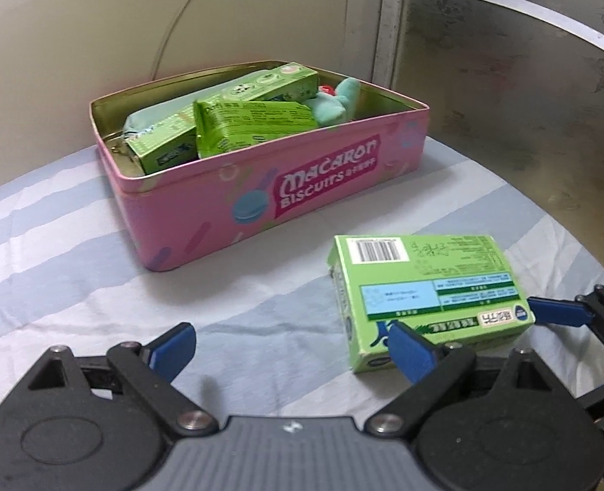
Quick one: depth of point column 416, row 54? Somewhere near 48.6 centimeters.
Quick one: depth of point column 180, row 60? Somewhere near 38.9 centimeters.
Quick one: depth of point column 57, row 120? Somewhere near 32.0 centimeters.
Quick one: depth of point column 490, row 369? Somewhere near 8.2 centimeters.
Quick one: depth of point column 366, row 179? Somewhere near 28.1 centimeters.
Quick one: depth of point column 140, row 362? Somewhere near 8.1 centimeters.
